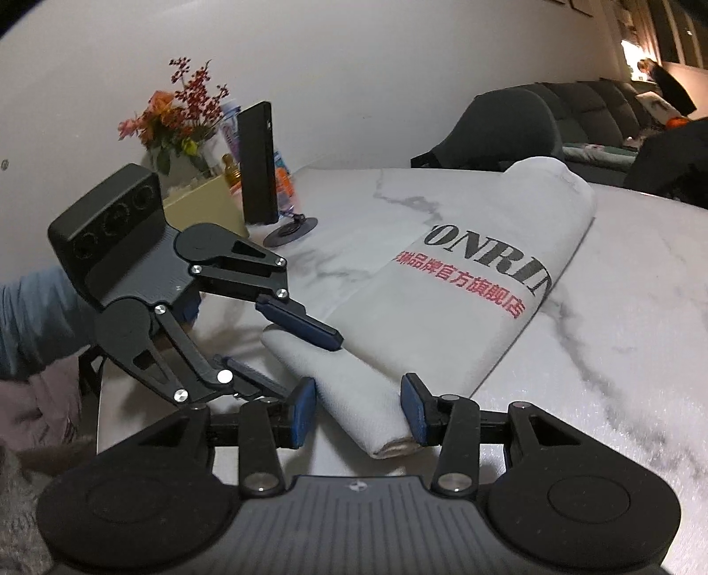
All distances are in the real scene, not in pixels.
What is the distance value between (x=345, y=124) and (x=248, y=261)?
2.945 ft

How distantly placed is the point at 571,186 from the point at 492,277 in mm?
155

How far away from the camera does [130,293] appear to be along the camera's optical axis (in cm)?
17.3

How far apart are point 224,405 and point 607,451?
228 mm

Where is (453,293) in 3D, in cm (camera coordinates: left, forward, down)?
(-5.8, 19.3, -0.7)

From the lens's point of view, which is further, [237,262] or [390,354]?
[237,262]

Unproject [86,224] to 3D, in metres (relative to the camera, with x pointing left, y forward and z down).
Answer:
(0.155, 0.137, -0.047)

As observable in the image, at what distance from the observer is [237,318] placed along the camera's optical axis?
0.314 metres

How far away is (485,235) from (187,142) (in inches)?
28.37

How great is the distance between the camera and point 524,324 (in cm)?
17.9

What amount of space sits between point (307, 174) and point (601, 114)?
180.3 centimetres

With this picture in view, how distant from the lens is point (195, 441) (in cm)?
6.9

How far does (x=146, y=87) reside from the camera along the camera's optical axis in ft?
1.891

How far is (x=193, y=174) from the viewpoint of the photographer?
2.263ft

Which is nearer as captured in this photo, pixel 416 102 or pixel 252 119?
pixel 252 119

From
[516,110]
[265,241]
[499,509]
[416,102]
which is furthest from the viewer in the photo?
[416,102]

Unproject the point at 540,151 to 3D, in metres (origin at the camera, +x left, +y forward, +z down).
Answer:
(-0.572, 0.827, -0.479)

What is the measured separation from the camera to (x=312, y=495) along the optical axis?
0.170 ft

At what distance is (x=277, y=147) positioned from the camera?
85.3 centimetres

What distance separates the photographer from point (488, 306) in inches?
7.07

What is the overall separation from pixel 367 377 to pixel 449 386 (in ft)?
0.141

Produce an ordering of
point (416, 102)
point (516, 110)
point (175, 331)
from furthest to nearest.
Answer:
point (416, 102), point (516, 110), point (175, 331)

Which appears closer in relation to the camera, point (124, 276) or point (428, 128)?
point (124, 276)
